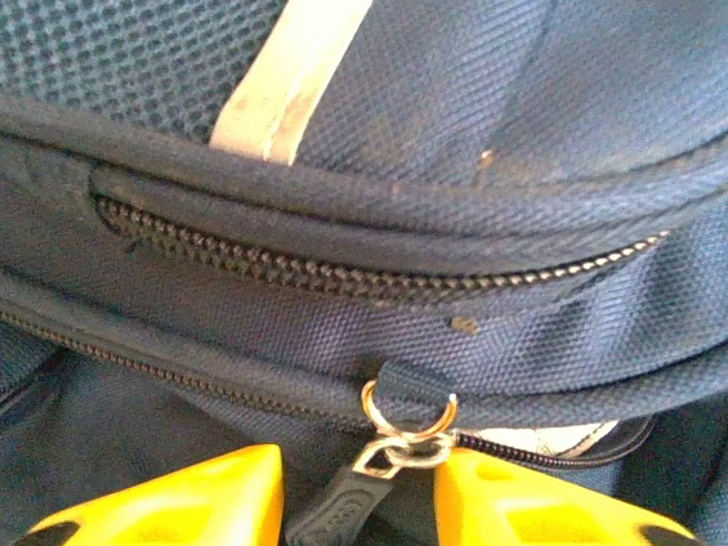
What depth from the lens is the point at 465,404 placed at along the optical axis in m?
0.084

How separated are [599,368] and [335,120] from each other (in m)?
0.057

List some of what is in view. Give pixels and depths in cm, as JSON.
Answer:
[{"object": "bag", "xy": [483, 113], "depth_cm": 6.6}]

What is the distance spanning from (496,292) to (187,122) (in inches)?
1.83

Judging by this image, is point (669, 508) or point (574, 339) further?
point (669, 508)

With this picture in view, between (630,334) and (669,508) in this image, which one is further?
(669,508)

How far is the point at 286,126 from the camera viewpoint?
0.212 feet

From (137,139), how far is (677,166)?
0.067 meters

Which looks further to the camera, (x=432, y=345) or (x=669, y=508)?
(x=669, y=508)

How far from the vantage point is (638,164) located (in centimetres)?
6.3

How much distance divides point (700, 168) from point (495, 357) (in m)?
0.038

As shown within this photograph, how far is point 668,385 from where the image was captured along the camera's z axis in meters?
0.081

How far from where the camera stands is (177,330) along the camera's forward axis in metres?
0.084

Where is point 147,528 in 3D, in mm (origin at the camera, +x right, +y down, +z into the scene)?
(-31, 36, 71)

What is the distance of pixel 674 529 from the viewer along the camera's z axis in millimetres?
64

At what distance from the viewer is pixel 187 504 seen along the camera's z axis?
2.74 inches

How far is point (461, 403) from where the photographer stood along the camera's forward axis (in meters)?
0.084

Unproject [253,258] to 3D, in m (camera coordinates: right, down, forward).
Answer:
(-0.015, -0.002, 0.067)
